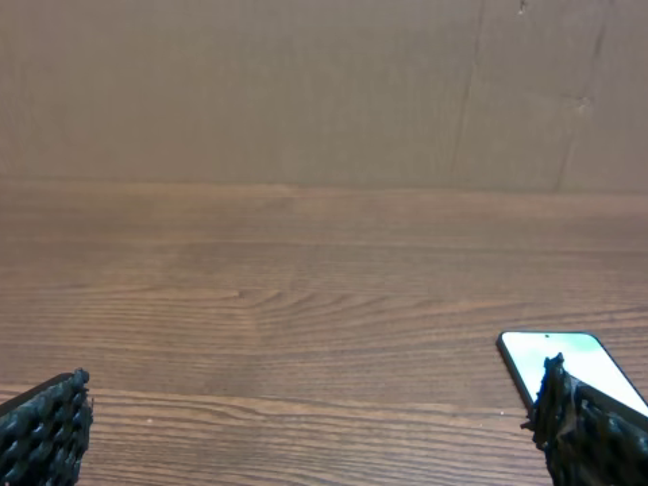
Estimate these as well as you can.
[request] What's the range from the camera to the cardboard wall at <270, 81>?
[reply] Around 56.1 cm
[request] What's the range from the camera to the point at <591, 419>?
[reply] Around 8.1 cm
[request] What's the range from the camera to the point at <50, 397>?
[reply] Around 7.6 cm
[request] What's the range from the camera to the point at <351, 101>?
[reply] Around 57.2 cm
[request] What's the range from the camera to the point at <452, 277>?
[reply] Around 43.5 cm
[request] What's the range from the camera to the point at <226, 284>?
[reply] Around 41.6 cm
